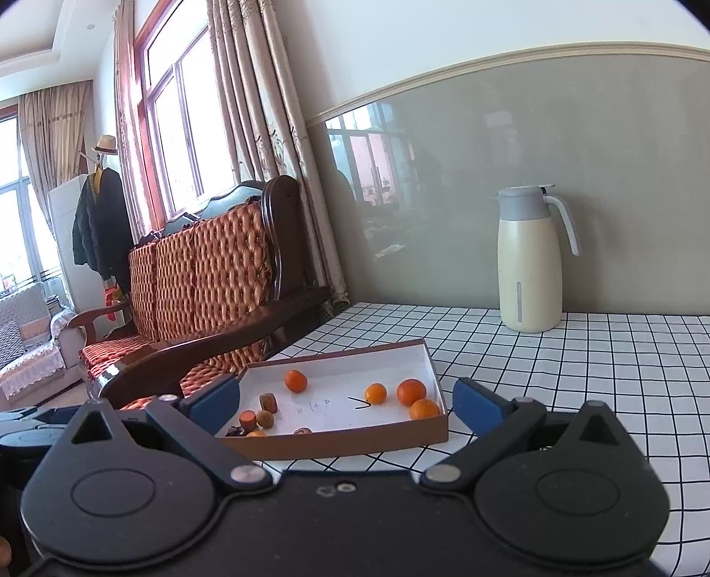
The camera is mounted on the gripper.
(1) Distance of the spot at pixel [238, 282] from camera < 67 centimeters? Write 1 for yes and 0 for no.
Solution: 0
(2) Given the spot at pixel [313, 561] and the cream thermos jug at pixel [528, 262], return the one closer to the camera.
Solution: spot at pixel [313, 561]
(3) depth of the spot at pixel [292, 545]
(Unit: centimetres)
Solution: 4
